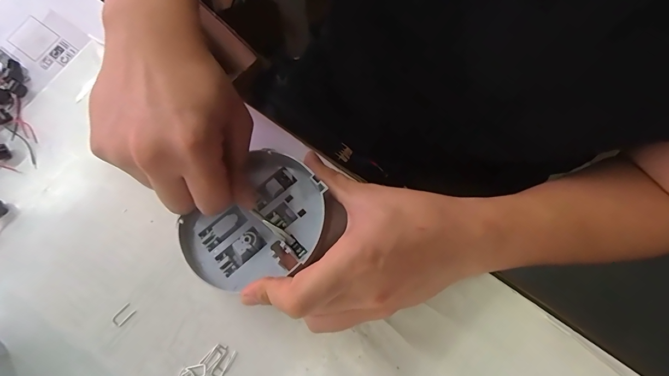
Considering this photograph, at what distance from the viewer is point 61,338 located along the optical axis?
9.58 inches

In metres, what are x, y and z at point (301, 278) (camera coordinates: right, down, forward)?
(-0.018, 0.050, 0.190)

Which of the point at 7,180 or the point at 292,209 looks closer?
the point at 292,209

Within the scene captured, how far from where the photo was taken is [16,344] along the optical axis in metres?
0.241

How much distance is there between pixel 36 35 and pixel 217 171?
263mm

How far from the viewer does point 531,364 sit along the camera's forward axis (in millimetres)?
240

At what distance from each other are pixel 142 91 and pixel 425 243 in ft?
0.609

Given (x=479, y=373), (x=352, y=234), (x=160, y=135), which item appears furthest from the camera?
(x=479, y=373)

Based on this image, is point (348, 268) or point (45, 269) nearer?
point (348, 268)

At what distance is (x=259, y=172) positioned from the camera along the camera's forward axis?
266 mm

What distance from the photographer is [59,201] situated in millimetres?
273

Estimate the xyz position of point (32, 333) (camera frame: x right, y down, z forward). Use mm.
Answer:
(-216, 104, 244)

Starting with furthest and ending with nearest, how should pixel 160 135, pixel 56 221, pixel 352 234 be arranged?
1. pixel 56 221
2. pixel 352 234
3. pixel 160 135

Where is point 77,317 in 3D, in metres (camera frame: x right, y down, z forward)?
(-0.187, 0.095, 0.248)

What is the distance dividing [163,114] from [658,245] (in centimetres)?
36.7

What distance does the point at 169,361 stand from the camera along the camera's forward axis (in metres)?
0.241

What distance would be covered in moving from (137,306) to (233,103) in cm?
16.8

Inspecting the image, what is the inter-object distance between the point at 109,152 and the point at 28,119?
159 millimetres

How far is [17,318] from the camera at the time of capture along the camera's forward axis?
247mm

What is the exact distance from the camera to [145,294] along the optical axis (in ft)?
0.834

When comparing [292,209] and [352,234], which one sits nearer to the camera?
[352,234]

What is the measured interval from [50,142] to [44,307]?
133mm

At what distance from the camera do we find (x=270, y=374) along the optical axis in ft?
0.789
